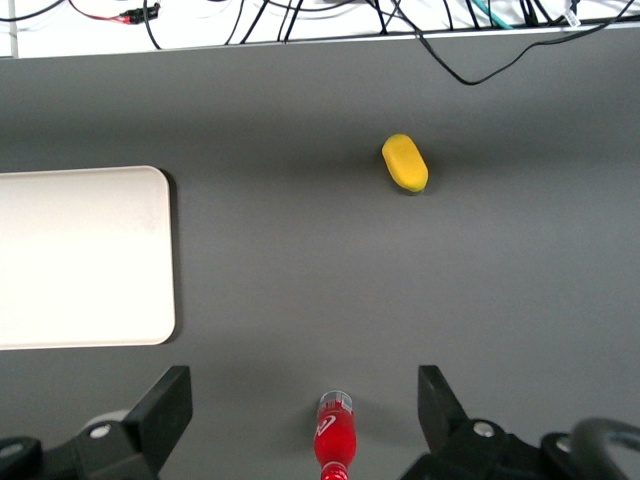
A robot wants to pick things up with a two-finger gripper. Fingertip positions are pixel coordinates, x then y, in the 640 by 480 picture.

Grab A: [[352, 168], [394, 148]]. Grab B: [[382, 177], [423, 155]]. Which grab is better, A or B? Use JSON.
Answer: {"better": "B", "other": "finger_hits_object"}

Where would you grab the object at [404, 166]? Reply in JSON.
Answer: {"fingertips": [[375, 177], [429, 152]]}

